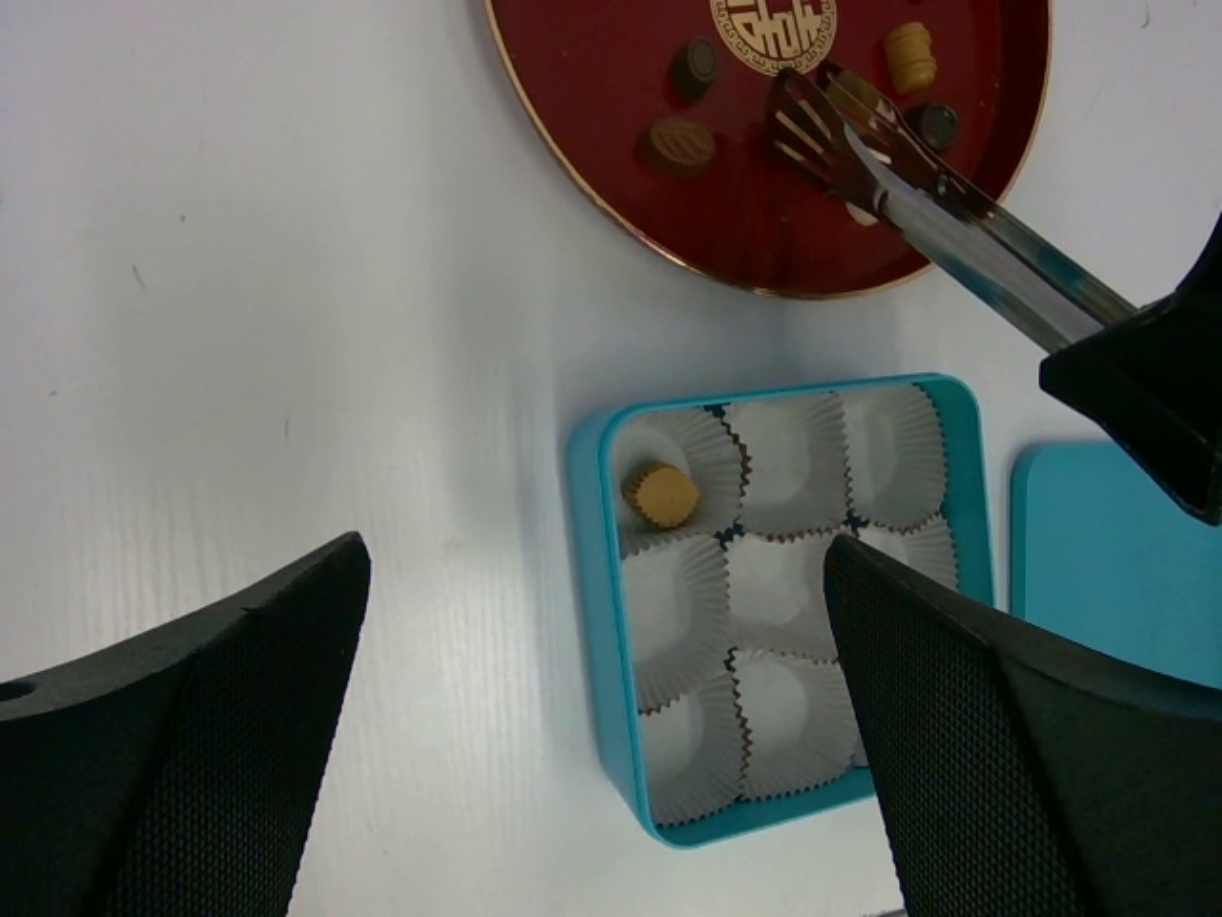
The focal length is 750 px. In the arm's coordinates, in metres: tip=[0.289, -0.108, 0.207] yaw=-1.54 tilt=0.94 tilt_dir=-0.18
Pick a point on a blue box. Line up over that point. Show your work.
Blue box: pixel (592, 482)
Where the gripper would land: (480, 517)
Error right in the picture: about 0.041 m
Error up in the picture: about 0.016 m
Picture right, in the arm's axes = (cos(yaw), sin(yaw)) = (cos(-1.54), sin(-1.54)) = (0.031, -1.000)
Picture up, in the arm's axes = (-sin(yaw), cos(yaw)) = (1.000, 0.031)
Move = error right * picture right + error up * picture up = 0.041 * (0.031, -1.000) + 0.016 * (1.000, 0.031) = (0.017, -0.041) m
Goal = tip + move = (0.289, -0.108) + (0.017, -0.041) = (0.306, -0.149) m
Length of the move = sqrt(0.017^2 + (-0.041)^2) = 0.044 m
Lined up already (within 0.02 m)? 0.044 >= 0.02, so no
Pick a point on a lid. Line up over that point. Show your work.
Lid: pixel (1114, 568)
Where the gripper would land: (480, 517)
Error right in the picture: about 0.369 m
Error up in the picture: about -0.035 m
Picture right, in the arm's axes = (cos(yaw), sin(yaw)) = (cos(-1.54), sin(-1.54)) = (0.031, -1.000)
Picture up, in the arm's axes = (-sin(yaw), cos(yaw)) = (1.000, 0.031)
Move = error right * picture right + error up * picture up = 0.369 * (0.031, -1.000) + (-0.035) * (1.000, 0.031) = (-0.024, -0.370) m
Goal = tip + move = (0.289, -0.108) + (-0.024, -0.370) = (0.265, -0.478) m
Length of the move = sqrt((-0.024)^2 + (-0.370)^2) = 0.371 m
Lined up already (within 0.02 m)? 0.371 >= 0.02, so no
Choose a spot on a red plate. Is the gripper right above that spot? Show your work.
Red plate: pixel (745, 224)
Where the gripper would land: (480, 517)
Error right in the picture: about 0.125 m
Error up in the picture: about 0.140 m
Picture right, in the arm's axes = (cos(yaw), sin(yaw)) = (cos(-1.54), sin(-1.54)) = (0.031, -1.000)
Picture up, in the arm's axes = (-sin(yaw), cos(yaw)) = (1.000, 0.031)
Move = error right * picture right + error up * picture up = 0.125 * (0.031, -1.000) + 0.140 * (1.000, 0.031) = (0.144, -0.121) m
Goal = tip + move = (0.289, -0.108) + (0.144, -0.121) = (0.433, -0.229) m
Length of the move = sqrt(0.144^2 + (-0.121)^2) = 0.188 m
Lined up (within 0.02 m)? 0.188 >= 0.02, so no
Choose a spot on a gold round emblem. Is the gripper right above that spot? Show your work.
Gold round emblem: pixel (766, 39)
Where the gripper would land: (480, 517)
Error right in the picture: about 0.136 m
Error up in the picture: about 0.234 m
Picture right, in the arm's axes = (cos(yaw), sin(yaw)) = (cos(-1.54), sin(-1.54)) = (0.031, -1.000)
Picture up, in the arm's axes = (-sin(yaw), cos(yaw)) = (1.000, 0.031)
Move = error right * picture right + error up * picture up = 0.136 * (0.031, -1.000) + 0.234 * (1.000, 0.031) = (0.238, -0.129) m
Goal = tip + move = (0.289, -0.108) + (0.238, -0.129) = (0.527, -0.237) m
Length of the move = sqrt(0.238^2 + (-0.129)^2) = 0.271 m
Lined up (within 0.02 m)? 0.271 >= 0.02, so no
